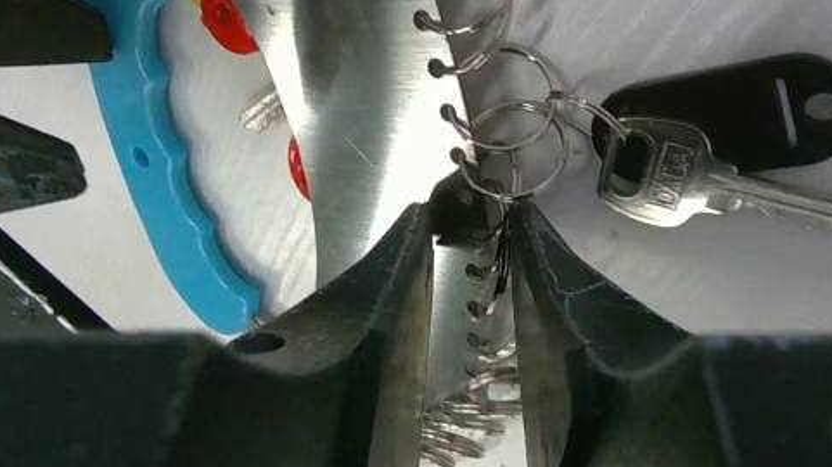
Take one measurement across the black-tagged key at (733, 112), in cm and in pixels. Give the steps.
Actual size ≈ 2.1 cm
Edges: (724, 66), (745, 171)
Size in pixels = √((745 − 724)² + (171 − 66)²) = 107 px
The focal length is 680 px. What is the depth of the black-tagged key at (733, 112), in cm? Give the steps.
Depth = focal length × actual size ÷ size in pixels = 680 × 2.1 ÷ 107 = 13.3 cm
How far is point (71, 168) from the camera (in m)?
0.136
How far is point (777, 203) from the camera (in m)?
0.129
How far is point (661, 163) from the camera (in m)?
0.132
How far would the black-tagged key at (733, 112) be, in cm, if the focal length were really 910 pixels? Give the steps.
Depth = focal length × actual size ÷ size in pixels = 910 × 2.1 ÷ 107 = 17.9 cm
